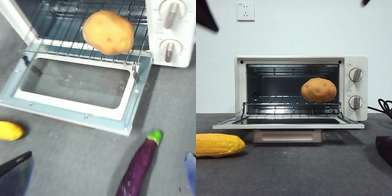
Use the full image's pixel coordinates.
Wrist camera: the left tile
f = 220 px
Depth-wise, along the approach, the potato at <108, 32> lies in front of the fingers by 237 mm.
